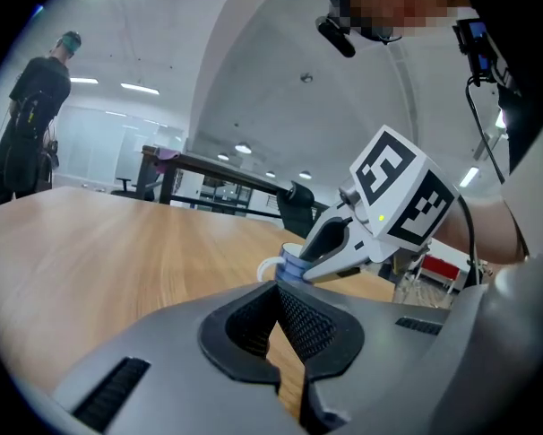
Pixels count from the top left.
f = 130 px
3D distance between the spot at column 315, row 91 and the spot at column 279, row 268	11.3 ft.
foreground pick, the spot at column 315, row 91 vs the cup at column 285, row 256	The cup at column 285, row 256.
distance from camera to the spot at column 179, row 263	0.7 ft.
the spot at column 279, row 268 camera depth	0.7 ft.
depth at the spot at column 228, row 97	9.0 ft.
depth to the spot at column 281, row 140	14.7 ft.
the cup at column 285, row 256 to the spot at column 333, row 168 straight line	19.4 ft.
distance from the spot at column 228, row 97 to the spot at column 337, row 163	14.6 ft.
